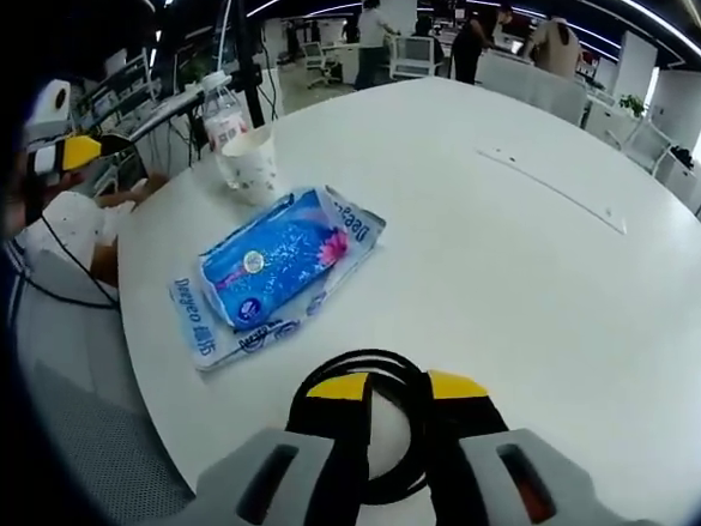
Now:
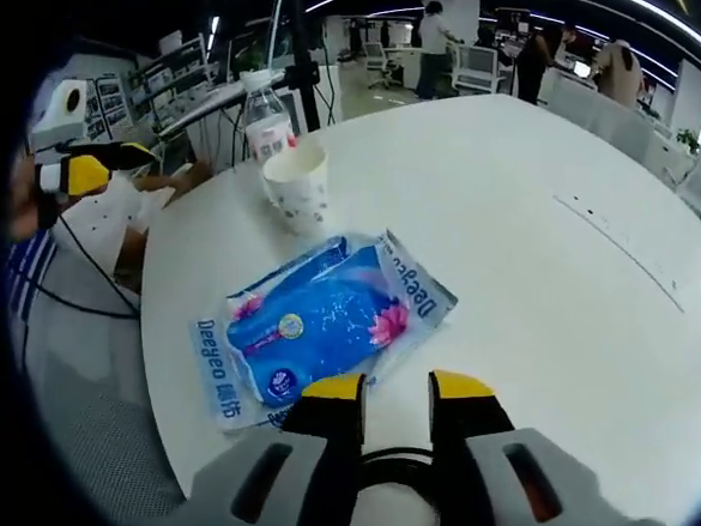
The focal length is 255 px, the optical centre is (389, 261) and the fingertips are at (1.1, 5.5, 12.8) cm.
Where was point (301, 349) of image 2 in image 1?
[263, 280]
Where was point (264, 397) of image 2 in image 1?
[234, 323]
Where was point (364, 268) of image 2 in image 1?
[309, 209]
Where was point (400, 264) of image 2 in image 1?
[338, 205]
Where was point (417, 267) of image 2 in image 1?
[351, 205]
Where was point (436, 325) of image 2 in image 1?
[371, 246]
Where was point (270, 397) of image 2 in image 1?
[240, 323]
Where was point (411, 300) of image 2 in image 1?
[349, 229]
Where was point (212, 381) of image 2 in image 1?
[190, 323]
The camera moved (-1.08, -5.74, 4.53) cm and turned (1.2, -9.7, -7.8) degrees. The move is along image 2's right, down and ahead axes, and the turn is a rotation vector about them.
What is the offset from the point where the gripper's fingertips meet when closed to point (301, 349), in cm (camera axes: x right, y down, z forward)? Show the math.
Same point in image 1: (263, 280)
Lens distortion: too large to triangulate
Depth ~ 17.0 cm
Right of the camera ~ -6.4 cm
Down from the camera ~ 6.4 cm
From the fingertips = (right, down, depth) - fingertips = (-6.4, 6.4, 17.0) - (1.1, 5.5, 12.8) = (-7.5, 0.9, 4.2) cm
Would closing now pinch that exact spot? no
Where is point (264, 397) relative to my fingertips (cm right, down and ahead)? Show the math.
Same point in image 1: (234, 323)
Lens distortion: too large to triangulate
Depth ~ 14.6 cm
Right of the camera ~ -8.9 cm
Down from the camera ~ 9.7 cm
From the fingertips = (right, down, depth) - fingertips = (-8.9, 9.7, 14.6) - (1.1, 5.5, 12.8) = (-10.0, 4.2, 1.8) cm
Would closing now pinch that exact spot? no
